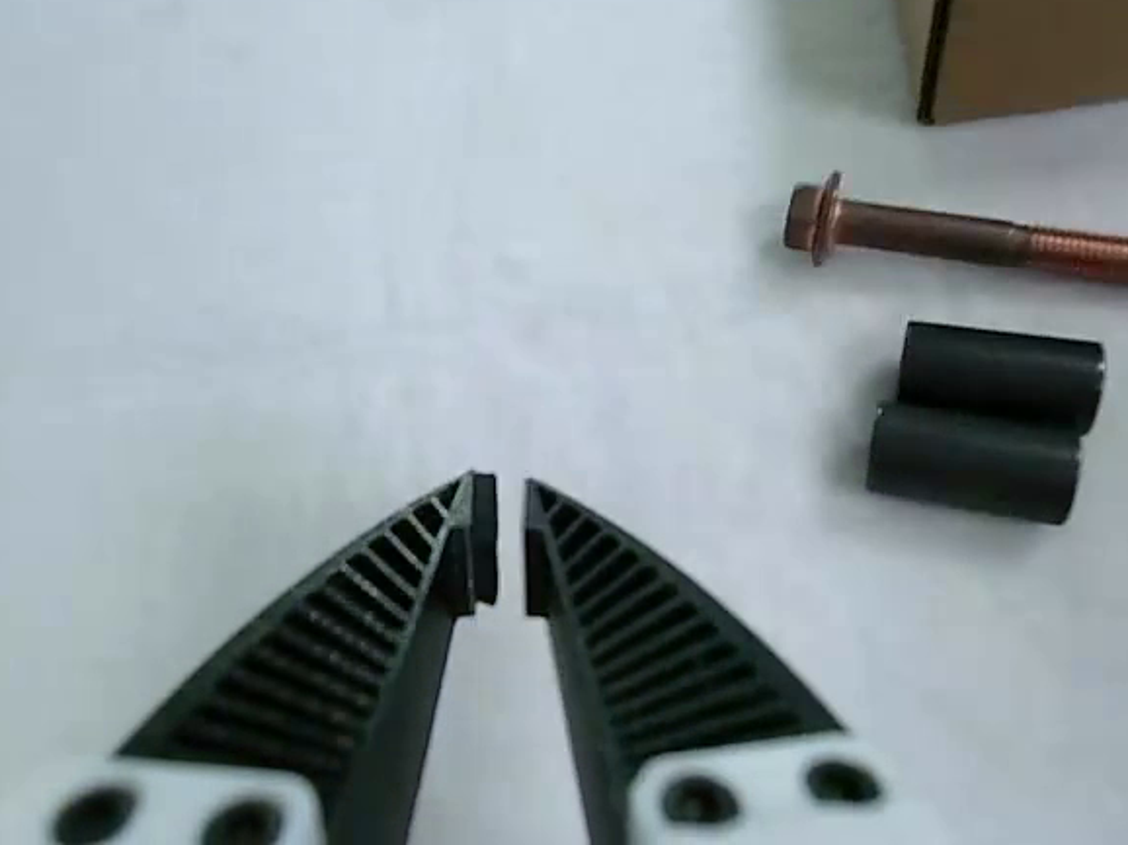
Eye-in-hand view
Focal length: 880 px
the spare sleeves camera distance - 16.0 cm
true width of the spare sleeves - 1.5 cm
